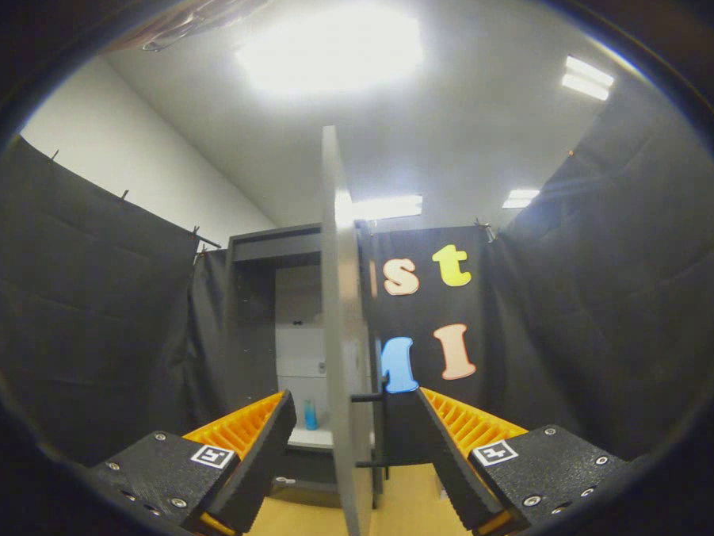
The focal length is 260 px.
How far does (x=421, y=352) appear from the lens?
115.7 cm

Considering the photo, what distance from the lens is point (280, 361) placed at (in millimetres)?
794

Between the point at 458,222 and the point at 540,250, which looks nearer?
the point at 540,250

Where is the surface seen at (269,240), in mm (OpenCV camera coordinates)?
(-223, -82, 632)

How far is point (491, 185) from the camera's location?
2432mm

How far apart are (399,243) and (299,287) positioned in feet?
2.238

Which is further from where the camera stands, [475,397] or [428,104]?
[428,104]

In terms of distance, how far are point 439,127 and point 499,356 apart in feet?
6.245

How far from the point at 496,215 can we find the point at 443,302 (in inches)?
93.96

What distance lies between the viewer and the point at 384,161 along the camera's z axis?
2150 mm

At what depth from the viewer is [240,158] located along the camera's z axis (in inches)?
74.73

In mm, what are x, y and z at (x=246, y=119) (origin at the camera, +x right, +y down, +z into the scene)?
(-814, -1278, 1498)

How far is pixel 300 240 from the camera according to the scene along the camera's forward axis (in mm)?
623

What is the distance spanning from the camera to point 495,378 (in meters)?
1.021

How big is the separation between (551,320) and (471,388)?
0.536m

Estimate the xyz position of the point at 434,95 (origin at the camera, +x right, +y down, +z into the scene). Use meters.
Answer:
(0.546, -1.422, 1.397)

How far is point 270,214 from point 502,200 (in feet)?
8.821

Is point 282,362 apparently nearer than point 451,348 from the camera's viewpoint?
Yes

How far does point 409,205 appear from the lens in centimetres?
285.2

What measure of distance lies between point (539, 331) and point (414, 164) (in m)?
1.927

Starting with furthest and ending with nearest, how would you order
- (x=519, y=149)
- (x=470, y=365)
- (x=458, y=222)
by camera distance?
(x=458, y=222) → (x=519, y=149) → (x=470, y=365)

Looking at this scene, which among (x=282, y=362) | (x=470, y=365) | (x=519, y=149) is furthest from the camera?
(x=519, y=149)

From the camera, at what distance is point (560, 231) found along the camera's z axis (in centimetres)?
86.6
